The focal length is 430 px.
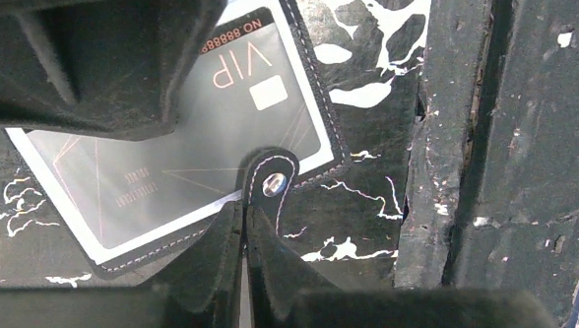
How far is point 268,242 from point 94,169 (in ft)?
0.230

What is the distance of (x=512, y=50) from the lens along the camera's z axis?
0.168 metres

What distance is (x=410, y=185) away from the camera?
0.176 m

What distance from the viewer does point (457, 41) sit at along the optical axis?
16.7 centimetres

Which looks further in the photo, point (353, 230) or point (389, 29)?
point (353, 230)

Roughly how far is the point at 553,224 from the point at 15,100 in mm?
213

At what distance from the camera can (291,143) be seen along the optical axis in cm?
15.2

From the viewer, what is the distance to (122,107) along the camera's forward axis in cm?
9.4

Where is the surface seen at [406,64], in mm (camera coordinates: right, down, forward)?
(41, -35, 156)

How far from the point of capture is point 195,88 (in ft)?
0.441

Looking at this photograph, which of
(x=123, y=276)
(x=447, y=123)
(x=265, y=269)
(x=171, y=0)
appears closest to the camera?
(x=171, y=0)

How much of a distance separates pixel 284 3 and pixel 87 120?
0.246ft

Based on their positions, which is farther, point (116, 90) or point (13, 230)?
point (13, 230)

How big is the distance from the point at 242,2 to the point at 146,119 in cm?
5.3

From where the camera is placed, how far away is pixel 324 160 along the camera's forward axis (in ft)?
0.525

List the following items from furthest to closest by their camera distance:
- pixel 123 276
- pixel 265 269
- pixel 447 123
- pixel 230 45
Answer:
pixel 447 123 > pixel 123 276 > pixel 230 45 > pixel 265 269

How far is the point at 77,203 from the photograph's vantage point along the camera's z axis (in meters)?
0.139

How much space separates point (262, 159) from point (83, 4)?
9.0cm

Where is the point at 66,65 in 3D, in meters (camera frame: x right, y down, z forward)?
(-0.041, -0.018, 0.073)

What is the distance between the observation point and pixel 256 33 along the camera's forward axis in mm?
136

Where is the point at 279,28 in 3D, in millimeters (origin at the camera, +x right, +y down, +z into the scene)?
(-4, -44, 138)
